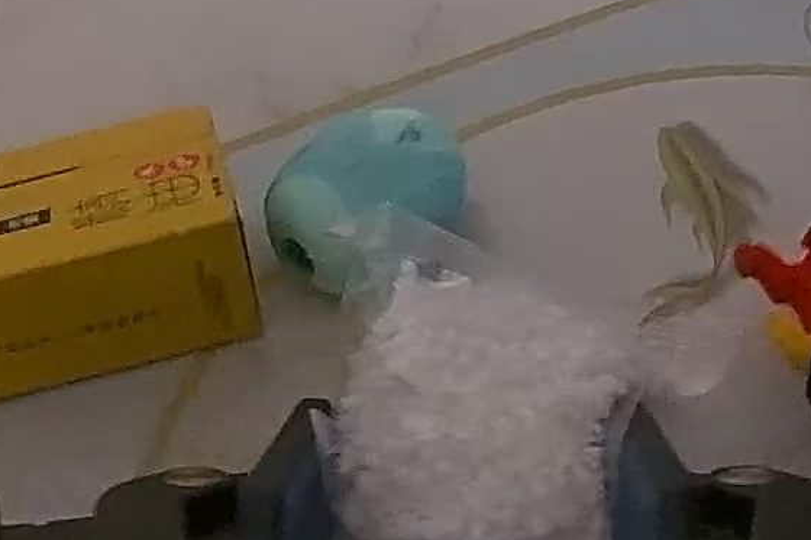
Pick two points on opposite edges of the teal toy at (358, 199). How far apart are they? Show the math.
Physical size ≈ 3.8 cm
Opposite edges: (273, 249), (458, 143)
Size in the image = √((458 - 273)² + (249 - 143)²) = 213 px
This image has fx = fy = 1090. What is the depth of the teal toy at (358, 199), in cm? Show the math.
Distance from the camera = focal length · physical size / size in the image = 1090 · 3.8 / 213 = 19.4 cm
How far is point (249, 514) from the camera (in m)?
0.10
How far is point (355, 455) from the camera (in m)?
0.14
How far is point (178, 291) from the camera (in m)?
0.17
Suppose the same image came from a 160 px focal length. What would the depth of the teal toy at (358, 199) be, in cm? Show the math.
Distance from the camera = focal length · physical size / size in the image = 160 · 3.8 / 213 = 2.9 cm
